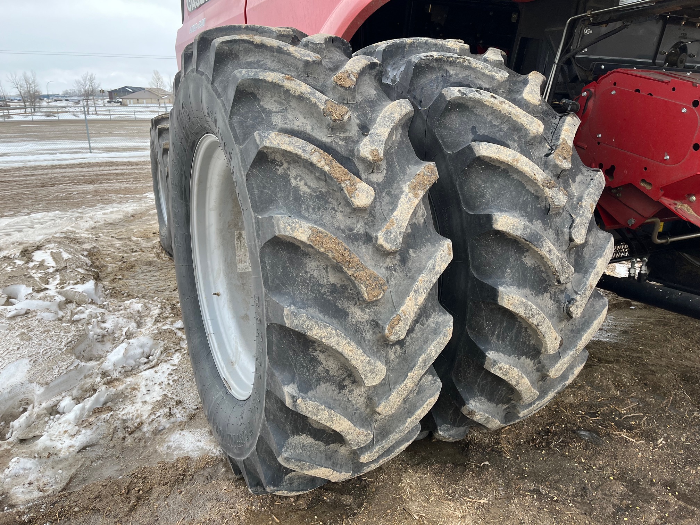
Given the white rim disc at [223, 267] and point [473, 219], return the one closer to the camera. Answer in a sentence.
Of the white rim disc at [223, 267] and point [473, 219], the lower depth value goes to point [473, 219].

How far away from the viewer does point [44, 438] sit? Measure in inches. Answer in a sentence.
The camera is separated from point [44, 438] by 95.7 inches.

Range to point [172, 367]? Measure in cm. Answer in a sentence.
From the viewpoint of this photo, point [172, 367] is 290.2 centimeters away.

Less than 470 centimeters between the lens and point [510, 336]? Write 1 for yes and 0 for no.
1

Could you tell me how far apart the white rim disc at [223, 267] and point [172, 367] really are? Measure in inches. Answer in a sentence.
The white rim disc at [223, 267] and point [172, 367] are 21.9 inches apart.

